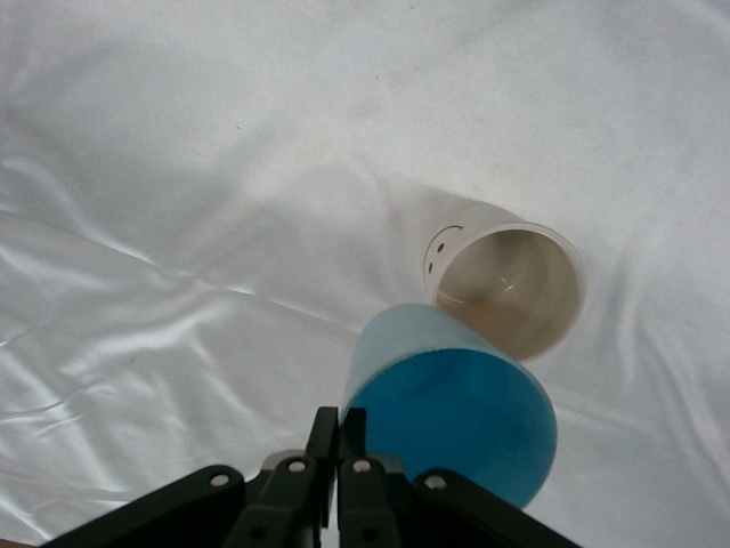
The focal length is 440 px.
viewer distance to the mug @ (508, 287): 350 mm
the cup @ (449, 422) distance to camera: 217 mm
sensor-to-point (509, 531) distance: 93 mm
